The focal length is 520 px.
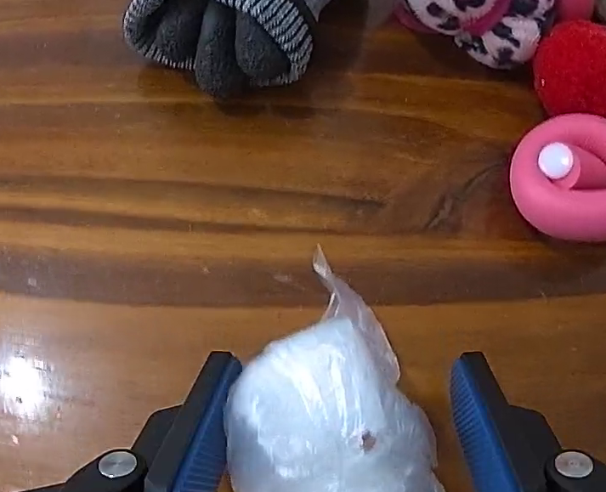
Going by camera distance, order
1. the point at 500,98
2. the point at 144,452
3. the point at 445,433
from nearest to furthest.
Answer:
the point at 144,452 → the point at 445,433 → the point at 500,98

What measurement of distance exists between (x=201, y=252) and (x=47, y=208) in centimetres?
5.3

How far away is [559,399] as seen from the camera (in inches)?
5.30

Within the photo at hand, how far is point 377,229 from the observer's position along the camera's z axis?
6.07 inches

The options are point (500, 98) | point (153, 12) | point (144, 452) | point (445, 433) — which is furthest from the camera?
point (500, 98)

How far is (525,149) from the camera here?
0.497 ft

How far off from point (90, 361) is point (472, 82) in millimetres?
160

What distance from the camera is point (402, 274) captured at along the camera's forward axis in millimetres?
148

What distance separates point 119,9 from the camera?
0.187 metres

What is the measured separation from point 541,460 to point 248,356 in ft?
0.267

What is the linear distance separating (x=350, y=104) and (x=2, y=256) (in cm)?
12.4

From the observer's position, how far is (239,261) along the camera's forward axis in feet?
0.483

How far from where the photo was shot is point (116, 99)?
16.8cm

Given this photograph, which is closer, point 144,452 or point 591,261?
point 144,452

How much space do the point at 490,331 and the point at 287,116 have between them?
9.3cm

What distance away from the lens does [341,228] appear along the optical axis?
153 millimetres

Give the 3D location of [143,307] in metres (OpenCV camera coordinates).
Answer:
(-0.044, 0.017, 0.140)

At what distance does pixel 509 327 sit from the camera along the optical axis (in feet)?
0.470

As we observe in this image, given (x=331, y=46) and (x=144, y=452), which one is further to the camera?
(x=331, y=46)

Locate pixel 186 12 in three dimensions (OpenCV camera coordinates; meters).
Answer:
(-0.038, -0.073, 0.150)

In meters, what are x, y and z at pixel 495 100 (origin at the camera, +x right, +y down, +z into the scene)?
(0.071, -0.054, 0.179)

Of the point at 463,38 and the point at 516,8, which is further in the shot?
the point at 463,38

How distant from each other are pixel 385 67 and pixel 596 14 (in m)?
0.106
